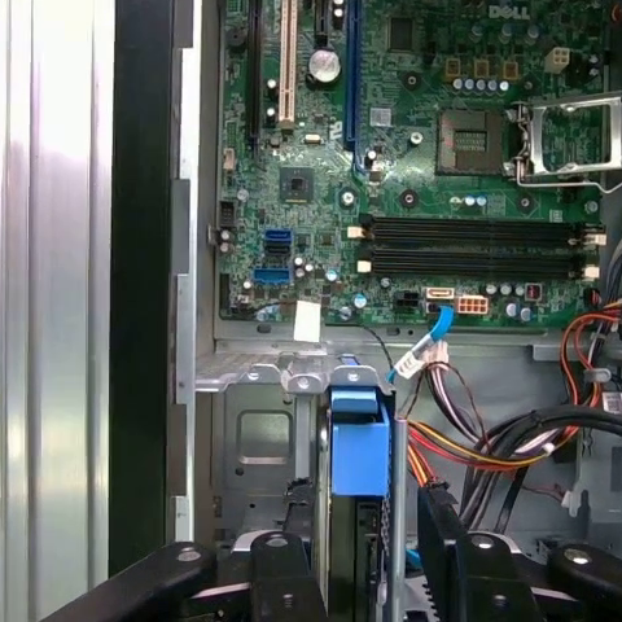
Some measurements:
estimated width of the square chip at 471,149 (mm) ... 41
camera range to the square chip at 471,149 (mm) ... 332
